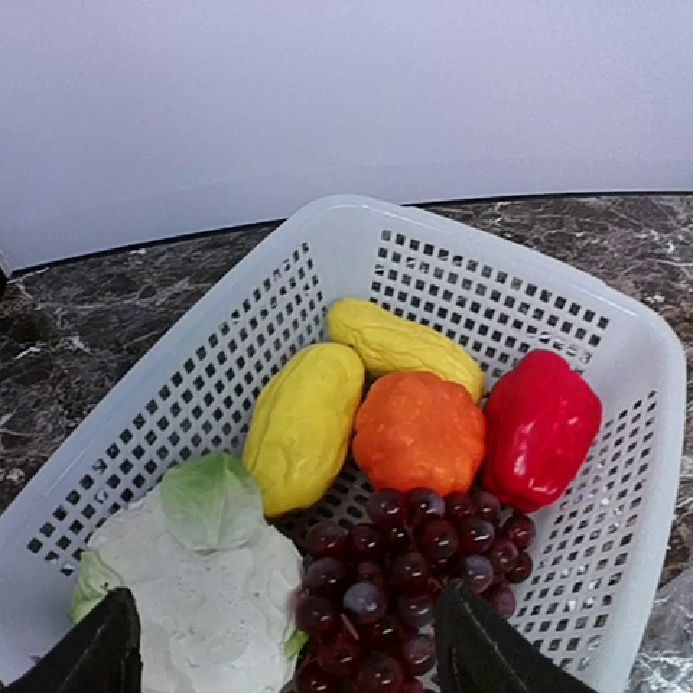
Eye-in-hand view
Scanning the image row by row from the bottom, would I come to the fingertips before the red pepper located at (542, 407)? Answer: Yes.
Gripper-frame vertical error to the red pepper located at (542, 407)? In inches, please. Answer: Go 1.8 inches down.
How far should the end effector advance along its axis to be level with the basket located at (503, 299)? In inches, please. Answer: 8.7 inches.
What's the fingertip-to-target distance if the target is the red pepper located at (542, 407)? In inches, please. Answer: About 8.5 inches.
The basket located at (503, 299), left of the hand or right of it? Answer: Easy: right.
